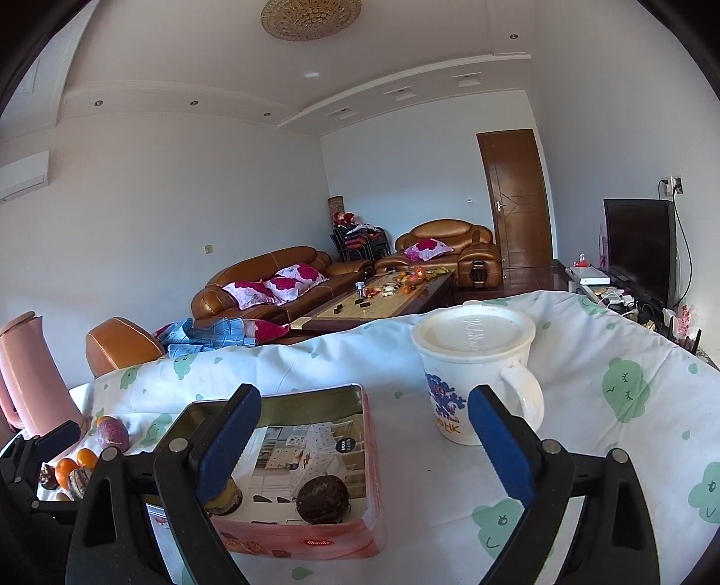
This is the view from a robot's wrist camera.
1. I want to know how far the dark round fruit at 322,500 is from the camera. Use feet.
about 0.5 feet
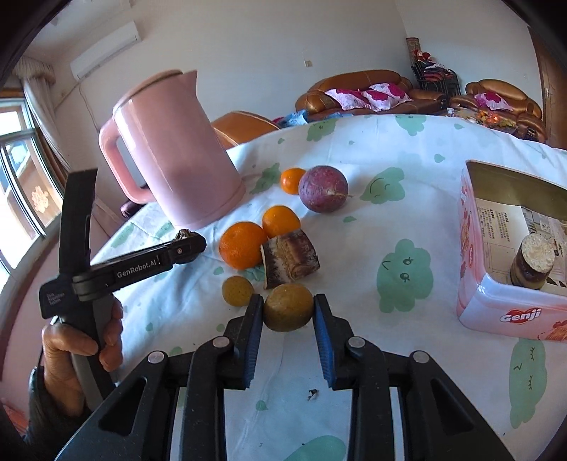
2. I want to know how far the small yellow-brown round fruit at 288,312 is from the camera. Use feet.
about 0.4 feet
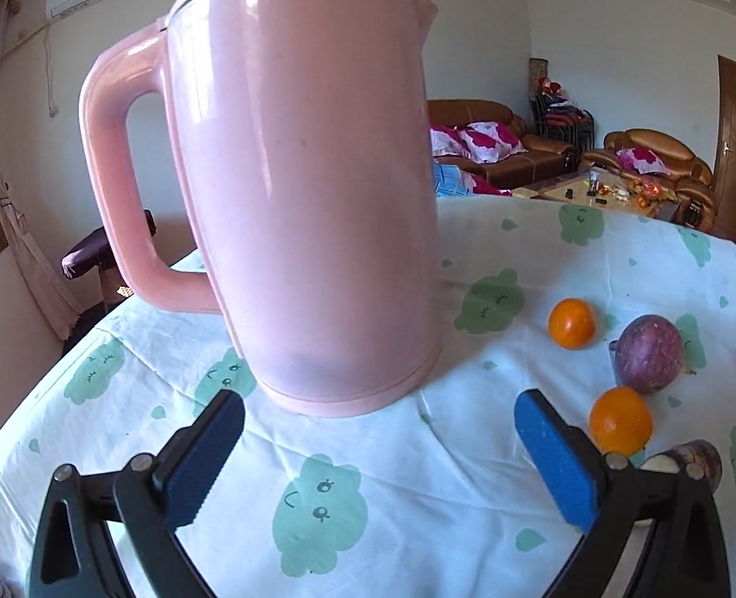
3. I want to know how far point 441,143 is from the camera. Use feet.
about 6.7 feet
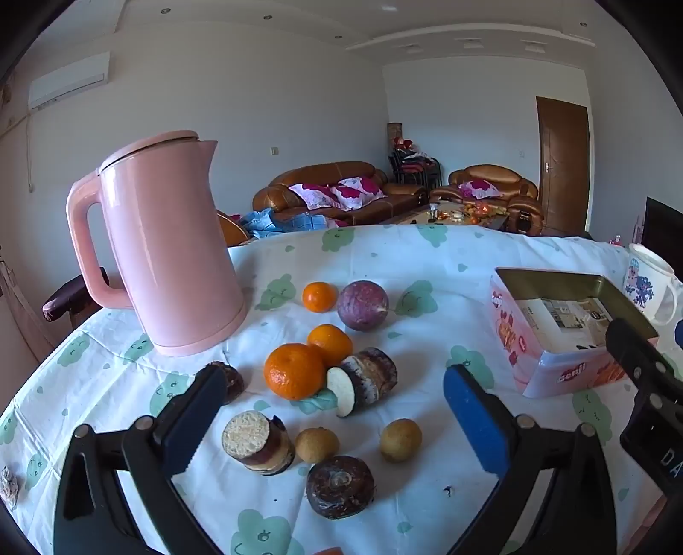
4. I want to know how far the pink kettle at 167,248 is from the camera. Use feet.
about 0.7 feet
